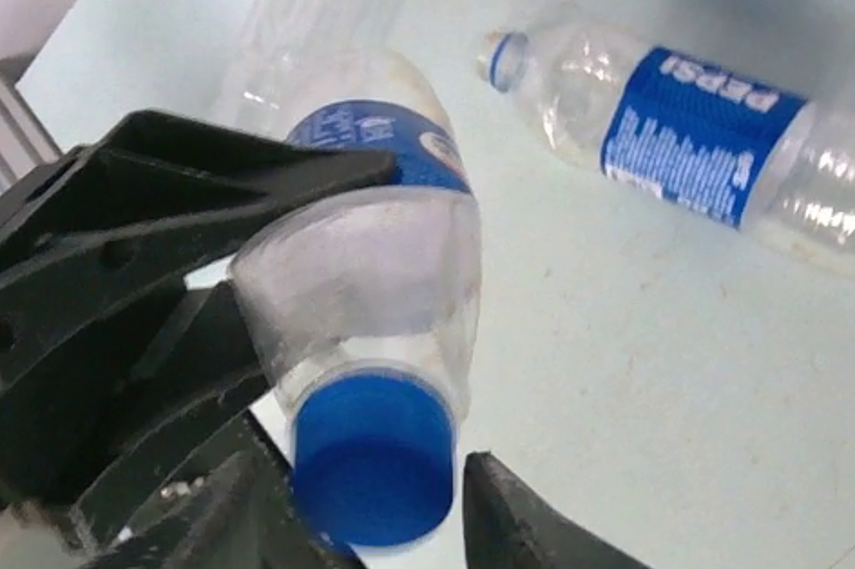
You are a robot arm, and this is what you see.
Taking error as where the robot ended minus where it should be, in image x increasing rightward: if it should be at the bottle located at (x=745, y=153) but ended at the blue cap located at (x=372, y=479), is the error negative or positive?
negative
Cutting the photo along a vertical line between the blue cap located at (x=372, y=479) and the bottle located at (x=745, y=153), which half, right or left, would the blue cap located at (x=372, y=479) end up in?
left
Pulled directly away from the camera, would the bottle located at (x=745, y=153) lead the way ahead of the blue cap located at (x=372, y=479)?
yes
